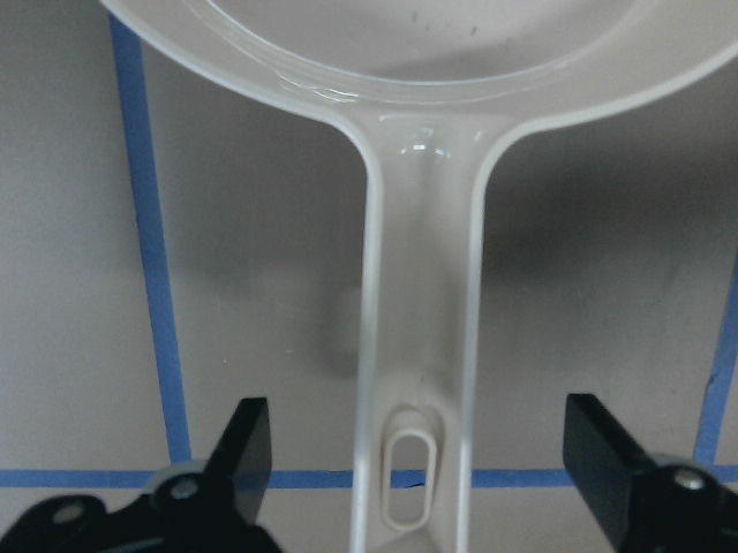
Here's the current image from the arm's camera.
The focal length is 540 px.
Depth-wise, pixel (664, 116) or pixel (325, 414): which comes first?
Answer:
pixel (664, 116)
the depth at pixel (641, 517) (centimeters)? Just the number.
Answer:
8.1
From the camera's point of view, is pixel (526, 52) or pixel (270, 399) farther away?
Answer:
pixel (270, 399)
Can you estimate how far pixel (443, 35) is from pixel (54, 528) (centimeters)? Just the number.
Answer:
17.6
Taking depth into account, what's the distance between pixel (526, 52) and pixel (325, 414) (centimeters)? Just the number.
Answer:
16.5
Work out which of pixel (54, 528) and pixel (443, 35) is closer to the camera.
Answer:
pixel (54, 528)
Distance, pixel (664, 116) to pixel (270, 399) (centimeters)? Just the number.
Answer:
19.3
